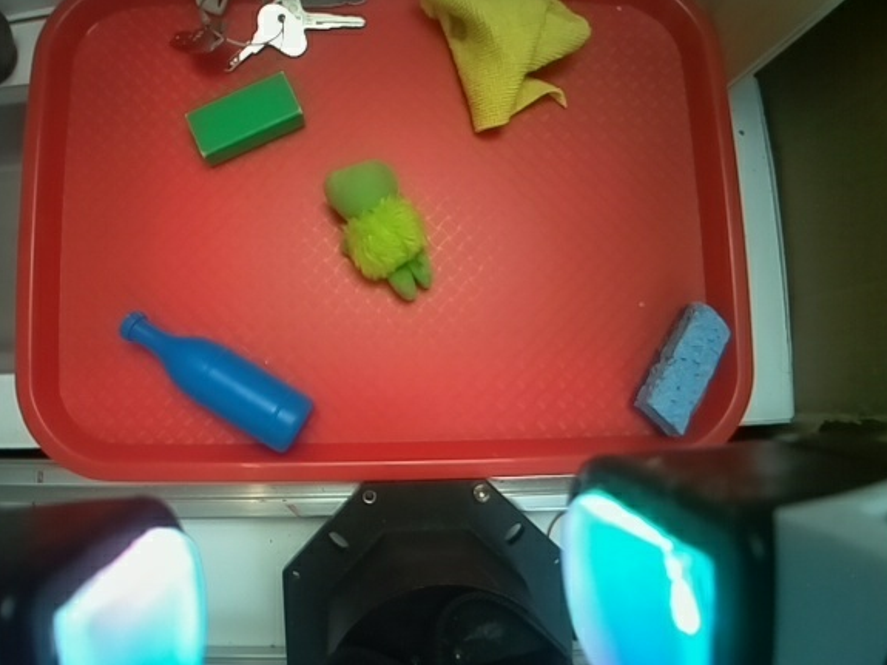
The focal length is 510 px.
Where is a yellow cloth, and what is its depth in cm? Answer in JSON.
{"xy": [505, 39], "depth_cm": 26.4}
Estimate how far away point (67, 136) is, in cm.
28.9
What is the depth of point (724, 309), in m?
0.284
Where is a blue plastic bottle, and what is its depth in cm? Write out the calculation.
Position in the image: (219, 381)
Opposite edges: (196, 402), (228, 349)
Size in the image = √((228 - 196)² + (402 - 349)²) = 62 px
Physical size ≈ 3.2 cm
Distance = focal length × physical size / size in the image = 510 × 3.2 / 62 = 26.3 cm
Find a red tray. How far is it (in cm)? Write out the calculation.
Position in the image: (59, 283)
Opposite edges: (20, 227), (741, 227)
Size in the image = 741 - 20 = 721 px
Physical size ≈ 40.6 cm
Distance = focal length × physical size / size in the image = 510 × 40.6 / 721 = 28.7 cm
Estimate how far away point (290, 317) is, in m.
0.285
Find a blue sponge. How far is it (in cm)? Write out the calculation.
Position in the image: (685, 367)
Opposite edges: (654, 425), (714, 310)
Size in the image = √((714 - 654)² + (425 - 310)²) = 130 px
Physical size ≈ 7.1 cm
Distance = focal length × physical size / size in the image = 510 × 7.1 / 130 = 27.9 cm
